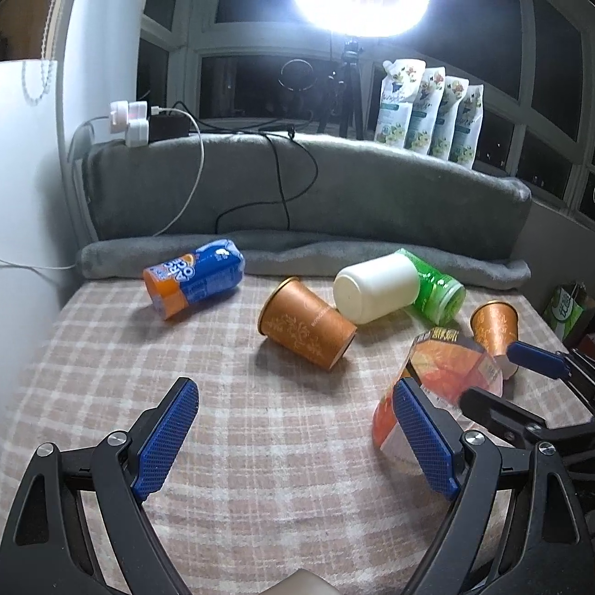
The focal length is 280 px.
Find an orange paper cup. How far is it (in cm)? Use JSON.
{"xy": [296, 319], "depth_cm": 26.3}
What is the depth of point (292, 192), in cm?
38.2
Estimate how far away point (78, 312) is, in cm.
30.8
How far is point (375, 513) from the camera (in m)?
0.17
